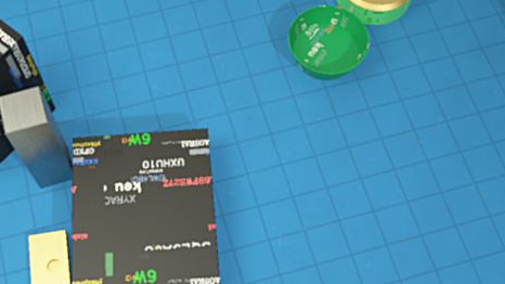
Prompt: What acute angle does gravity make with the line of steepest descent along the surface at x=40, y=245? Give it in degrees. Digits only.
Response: 90

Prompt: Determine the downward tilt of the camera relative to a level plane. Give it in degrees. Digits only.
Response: 65

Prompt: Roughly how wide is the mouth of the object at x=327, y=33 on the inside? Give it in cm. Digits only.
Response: 8.2

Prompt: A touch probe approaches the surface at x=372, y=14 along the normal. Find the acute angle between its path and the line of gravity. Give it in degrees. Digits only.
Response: 88

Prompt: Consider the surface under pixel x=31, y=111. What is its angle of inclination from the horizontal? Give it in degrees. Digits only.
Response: 0

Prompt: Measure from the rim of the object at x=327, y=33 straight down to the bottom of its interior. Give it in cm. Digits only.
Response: 2.3

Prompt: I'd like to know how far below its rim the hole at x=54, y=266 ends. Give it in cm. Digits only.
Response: 0.6

